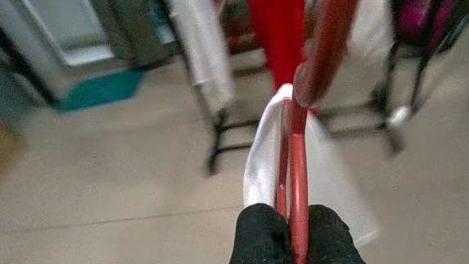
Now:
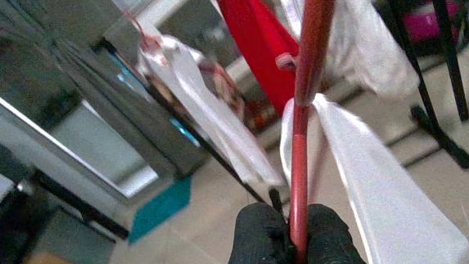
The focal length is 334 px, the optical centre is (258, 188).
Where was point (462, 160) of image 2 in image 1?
[396, 142]
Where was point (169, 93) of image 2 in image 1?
out of view
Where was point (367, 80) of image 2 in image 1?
hidden
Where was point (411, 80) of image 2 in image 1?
[385, 45]
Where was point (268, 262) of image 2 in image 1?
on the gripper
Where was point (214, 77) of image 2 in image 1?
out of view
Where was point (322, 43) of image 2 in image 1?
on the gripper
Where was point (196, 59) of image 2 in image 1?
out of view
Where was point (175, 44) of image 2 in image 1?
out of view
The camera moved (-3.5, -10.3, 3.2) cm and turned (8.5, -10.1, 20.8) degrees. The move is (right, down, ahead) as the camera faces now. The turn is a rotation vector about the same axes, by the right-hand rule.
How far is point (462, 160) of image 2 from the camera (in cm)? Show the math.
Match in image 1: (396, 142)
Lens distortion: small
Corrected for the turn = (396, 142) rotated by (-8.5, 10.1, -20.8) degrees = (447, 129)
Disparity in y = 129 - 160 = -31 px
Pixels from centre = 129 - 188 = -59 px
Depth = (focal length · move down - pixels from centre · move ahead) / disparity = (334 · (-10.3) - (-59) · 3.2) / (-31) = (-3440.2 - (-188.8)) / (-31) = -3251.4 / (-31) = 104.9 cm
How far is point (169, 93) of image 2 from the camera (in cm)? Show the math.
Match in image 1: out of view, so can't triangulate
Estimated depth ≈ 109.5 cm
